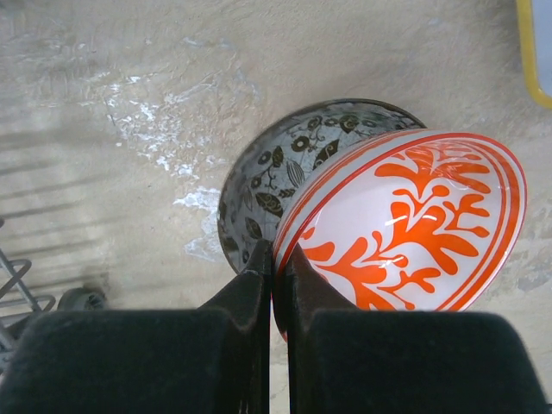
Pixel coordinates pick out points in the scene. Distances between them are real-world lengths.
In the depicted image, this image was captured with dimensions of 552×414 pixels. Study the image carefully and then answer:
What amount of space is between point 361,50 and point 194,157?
0.381 ft

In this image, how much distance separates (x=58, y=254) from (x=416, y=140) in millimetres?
245

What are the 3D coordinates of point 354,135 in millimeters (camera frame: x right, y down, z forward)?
(37, -39, 173)

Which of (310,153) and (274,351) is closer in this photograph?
(310,153)

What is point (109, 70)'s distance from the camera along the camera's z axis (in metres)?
0.186

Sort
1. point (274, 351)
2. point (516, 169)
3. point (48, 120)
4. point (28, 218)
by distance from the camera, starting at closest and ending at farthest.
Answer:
1. point (516, 169)
2. point (48, 120)
3. point (28, 218)
4. point (274, 351)

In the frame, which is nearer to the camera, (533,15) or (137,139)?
(533,15)

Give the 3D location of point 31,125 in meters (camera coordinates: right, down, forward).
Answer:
(-0.148, -0.051, 0.197)

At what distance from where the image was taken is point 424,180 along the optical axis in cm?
15.7

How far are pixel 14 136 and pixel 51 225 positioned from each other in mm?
61

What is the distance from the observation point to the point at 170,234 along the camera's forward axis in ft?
0.772

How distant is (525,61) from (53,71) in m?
0.252

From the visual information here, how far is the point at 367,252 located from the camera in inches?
6.61

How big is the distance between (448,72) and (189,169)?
166mm

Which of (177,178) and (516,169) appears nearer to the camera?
(516,169)

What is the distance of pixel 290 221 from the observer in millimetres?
116

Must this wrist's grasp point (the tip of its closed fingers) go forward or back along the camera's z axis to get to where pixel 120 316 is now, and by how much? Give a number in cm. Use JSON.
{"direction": "back", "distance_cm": 11.5}

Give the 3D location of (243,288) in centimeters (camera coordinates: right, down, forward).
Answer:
(-1.0, 2.1, 9.2)

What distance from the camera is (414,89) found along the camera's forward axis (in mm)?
198

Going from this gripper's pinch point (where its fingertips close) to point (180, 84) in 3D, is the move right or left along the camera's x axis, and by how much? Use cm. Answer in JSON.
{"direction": "left", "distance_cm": 5.6}

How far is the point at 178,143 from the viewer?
20.7 centimetres

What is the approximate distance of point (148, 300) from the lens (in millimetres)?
261

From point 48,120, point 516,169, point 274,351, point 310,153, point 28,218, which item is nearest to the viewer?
point 516,169

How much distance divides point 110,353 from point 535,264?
0.317 m

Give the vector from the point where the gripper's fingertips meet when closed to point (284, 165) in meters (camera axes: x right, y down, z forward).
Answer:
(0.002, -0.040, 0.025)

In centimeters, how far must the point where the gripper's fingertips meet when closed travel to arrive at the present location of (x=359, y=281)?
4.8

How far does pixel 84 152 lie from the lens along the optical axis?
0.206m
